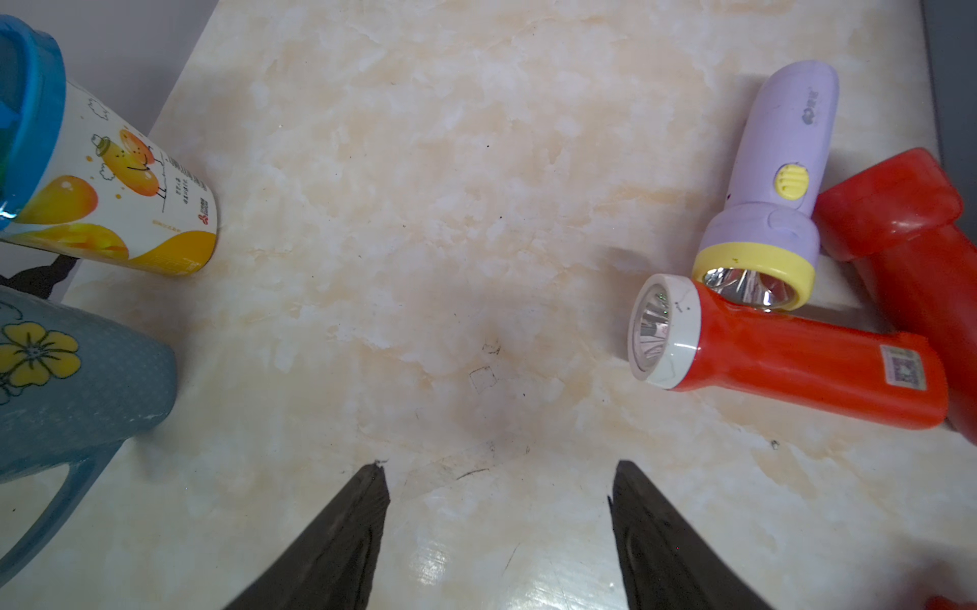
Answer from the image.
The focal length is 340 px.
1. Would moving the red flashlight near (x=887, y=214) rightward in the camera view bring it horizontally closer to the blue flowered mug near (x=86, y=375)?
no
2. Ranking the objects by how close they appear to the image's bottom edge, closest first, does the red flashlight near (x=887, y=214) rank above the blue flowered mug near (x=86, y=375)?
no
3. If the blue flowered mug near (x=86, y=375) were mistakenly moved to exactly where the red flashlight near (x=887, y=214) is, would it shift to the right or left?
right
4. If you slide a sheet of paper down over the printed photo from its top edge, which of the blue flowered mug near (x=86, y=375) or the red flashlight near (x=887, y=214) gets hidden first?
the red flashlight
